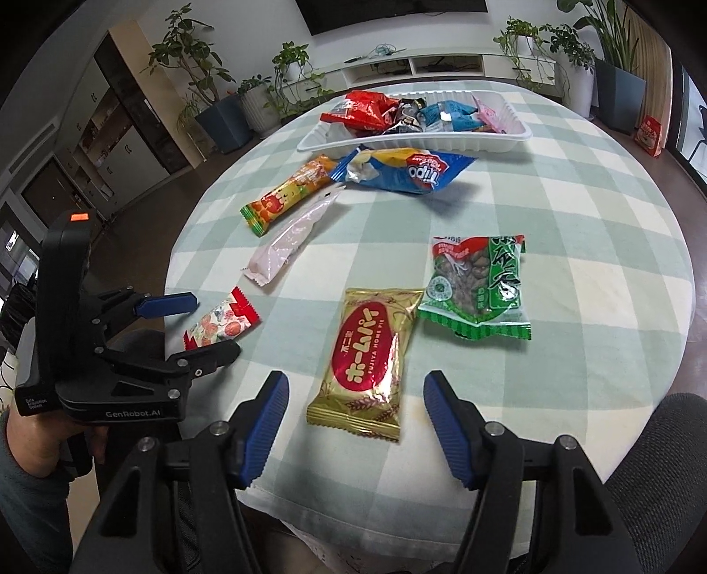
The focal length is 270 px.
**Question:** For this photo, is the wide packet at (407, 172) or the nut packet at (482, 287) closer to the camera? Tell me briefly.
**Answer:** Looks like the nut packet.

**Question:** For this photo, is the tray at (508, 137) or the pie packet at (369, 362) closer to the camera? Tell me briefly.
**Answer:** Looks like the pie packet.

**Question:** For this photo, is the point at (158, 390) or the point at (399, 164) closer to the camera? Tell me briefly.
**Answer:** Looks like the point at (158, 390).

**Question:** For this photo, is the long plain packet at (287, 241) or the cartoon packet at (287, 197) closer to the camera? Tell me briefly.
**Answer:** Looks like the long plain packet.

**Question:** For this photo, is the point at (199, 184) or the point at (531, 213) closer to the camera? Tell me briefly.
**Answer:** Looks like the point at (531, 213).

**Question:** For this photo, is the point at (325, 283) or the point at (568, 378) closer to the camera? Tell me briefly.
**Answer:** Looks like the point at (568, 378).

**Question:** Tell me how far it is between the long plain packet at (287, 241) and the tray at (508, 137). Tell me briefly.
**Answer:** Around 23.4 cm, point to point.

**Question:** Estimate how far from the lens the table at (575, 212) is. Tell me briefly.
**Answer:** Somewhere near 16.4 cm.

